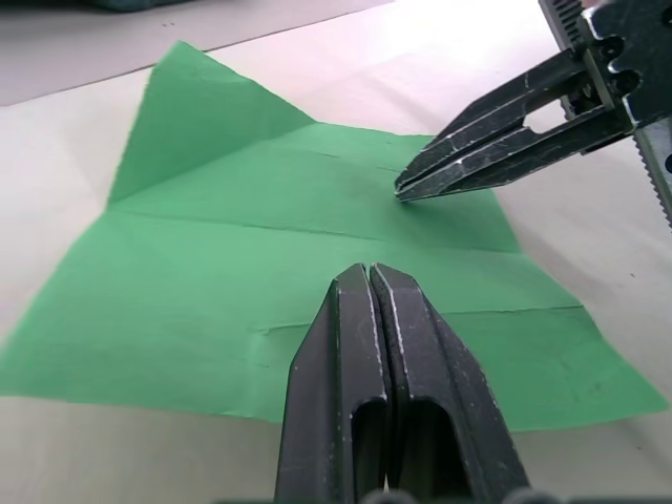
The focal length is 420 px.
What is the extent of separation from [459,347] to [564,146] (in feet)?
0.280

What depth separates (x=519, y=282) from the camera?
0.462 ft

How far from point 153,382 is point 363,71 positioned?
7.50 inches

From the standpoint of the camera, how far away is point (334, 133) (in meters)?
0.166

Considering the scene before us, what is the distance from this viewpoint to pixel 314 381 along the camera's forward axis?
0.198 feet

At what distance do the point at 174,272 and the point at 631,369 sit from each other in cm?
13.6

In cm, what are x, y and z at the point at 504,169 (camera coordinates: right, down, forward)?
(5.2, -2.5, 12.7)

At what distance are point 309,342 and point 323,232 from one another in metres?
0.069

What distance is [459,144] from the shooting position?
129 mm

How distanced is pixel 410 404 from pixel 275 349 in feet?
0.142

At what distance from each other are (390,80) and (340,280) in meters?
0.174

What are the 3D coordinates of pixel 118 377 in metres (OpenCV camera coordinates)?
(-0.044, 0.025, 0.083)

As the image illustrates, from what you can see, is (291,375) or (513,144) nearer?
(291,375)

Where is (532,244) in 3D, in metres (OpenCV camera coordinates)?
(0.074, -0.003, 0.155)

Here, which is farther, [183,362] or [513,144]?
[513,144]

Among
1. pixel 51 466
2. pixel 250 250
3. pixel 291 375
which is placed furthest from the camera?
pixel 250 250

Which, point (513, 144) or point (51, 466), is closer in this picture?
point (51, 466)

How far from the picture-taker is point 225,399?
0.268ft

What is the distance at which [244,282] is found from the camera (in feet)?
0.354

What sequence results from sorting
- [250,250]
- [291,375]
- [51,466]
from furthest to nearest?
[250,250] > [51,466] > [291,375]

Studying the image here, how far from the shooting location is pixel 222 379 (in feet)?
0.279

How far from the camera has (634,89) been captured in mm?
109

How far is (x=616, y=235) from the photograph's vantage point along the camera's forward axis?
0.171 m
